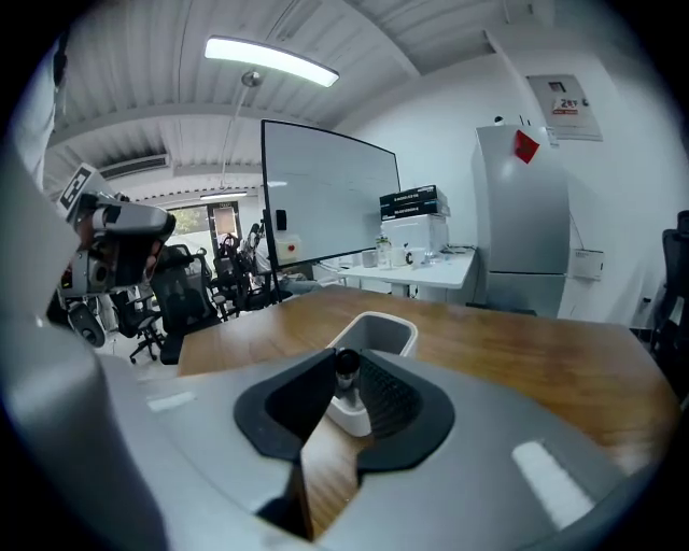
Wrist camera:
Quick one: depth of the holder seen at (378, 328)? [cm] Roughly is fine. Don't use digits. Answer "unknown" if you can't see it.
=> twenty-three centimetres
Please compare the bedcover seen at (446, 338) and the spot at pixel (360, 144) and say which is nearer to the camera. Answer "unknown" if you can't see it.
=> unknown
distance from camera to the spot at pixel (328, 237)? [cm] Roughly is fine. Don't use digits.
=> one hundred two centimetres
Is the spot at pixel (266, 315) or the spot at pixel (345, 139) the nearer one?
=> the spot at pixel (266, 315)
